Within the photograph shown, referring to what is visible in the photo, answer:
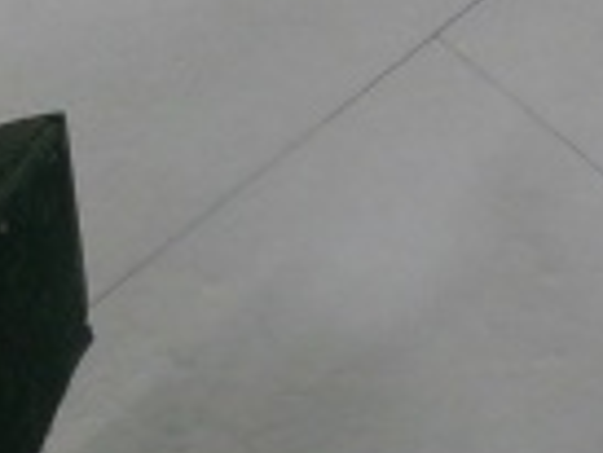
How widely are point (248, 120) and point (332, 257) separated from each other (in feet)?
0.087

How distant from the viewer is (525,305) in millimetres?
134

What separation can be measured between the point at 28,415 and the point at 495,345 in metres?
0.065

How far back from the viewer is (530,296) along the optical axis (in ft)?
0.442

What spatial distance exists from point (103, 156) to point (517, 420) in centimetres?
7.2

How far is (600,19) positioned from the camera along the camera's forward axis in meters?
0.157

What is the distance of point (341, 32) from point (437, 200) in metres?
0.034

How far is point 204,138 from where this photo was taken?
5.82 inches

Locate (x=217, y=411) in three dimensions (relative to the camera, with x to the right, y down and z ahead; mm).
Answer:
(-11, 25, 128)

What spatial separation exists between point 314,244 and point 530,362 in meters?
0.035

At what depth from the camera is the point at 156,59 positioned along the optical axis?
0.508 feet

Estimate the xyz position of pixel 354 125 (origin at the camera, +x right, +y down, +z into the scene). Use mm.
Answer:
(8, -15, 148)

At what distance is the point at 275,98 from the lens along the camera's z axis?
15.1 centimetres

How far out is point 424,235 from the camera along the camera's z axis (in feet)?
0.458

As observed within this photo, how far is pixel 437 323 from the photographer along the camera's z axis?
13.3 centimetres

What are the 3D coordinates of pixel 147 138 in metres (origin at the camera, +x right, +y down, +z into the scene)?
(-0.023, -0.013, 0.148)

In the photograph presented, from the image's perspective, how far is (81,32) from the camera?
15.8 centimetres
